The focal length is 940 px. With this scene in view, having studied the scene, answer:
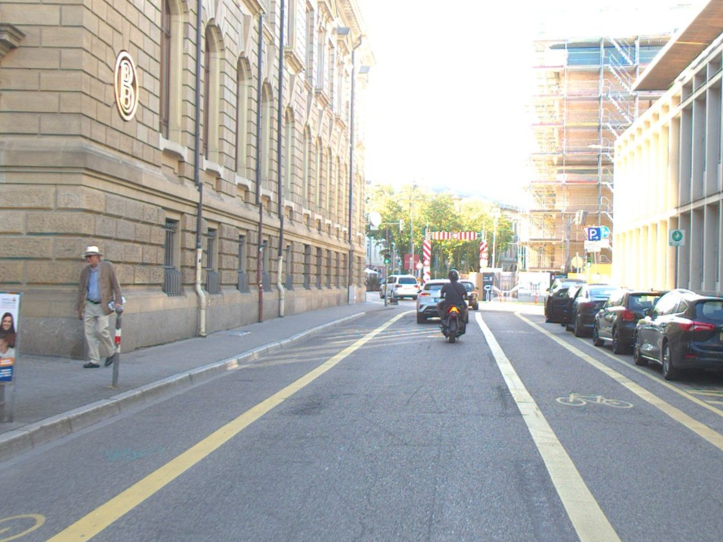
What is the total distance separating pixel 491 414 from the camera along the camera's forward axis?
1055 centimetres

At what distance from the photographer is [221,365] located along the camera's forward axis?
55.2ft

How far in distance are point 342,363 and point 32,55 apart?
7289mm

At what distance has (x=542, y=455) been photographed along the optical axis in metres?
8.19

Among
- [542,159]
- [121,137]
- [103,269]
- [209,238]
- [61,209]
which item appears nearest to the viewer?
[103,269]

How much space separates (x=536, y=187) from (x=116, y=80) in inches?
2193

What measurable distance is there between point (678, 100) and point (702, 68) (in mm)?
4836

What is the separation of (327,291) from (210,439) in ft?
120

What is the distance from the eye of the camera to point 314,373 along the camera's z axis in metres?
15.2

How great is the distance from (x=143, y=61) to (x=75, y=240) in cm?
459

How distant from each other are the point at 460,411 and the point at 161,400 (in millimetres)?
3880

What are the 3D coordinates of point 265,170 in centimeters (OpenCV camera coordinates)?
(-324, -325, 3225)

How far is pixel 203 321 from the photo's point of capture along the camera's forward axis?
22393mm

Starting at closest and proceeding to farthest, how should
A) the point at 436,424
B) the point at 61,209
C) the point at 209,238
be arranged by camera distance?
the point at 436,424
the point at 61,209
the point at 209,238

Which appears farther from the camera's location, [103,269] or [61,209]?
[61,209]

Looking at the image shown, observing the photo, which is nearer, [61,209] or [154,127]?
[61,209]

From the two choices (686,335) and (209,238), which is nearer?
(686,335)

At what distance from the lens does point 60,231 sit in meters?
15.6

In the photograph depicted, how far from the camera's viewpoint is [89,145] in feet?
51.5

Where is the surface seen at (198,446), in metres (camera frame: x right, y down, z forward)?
(-1.49, 1.53, 8.63)

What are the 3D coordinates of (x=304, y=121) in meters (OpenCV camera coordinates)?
(-2.33, -5.80, 38.71)

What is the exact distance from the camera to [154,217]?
1921 cm

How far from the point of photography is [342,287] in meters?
51.1
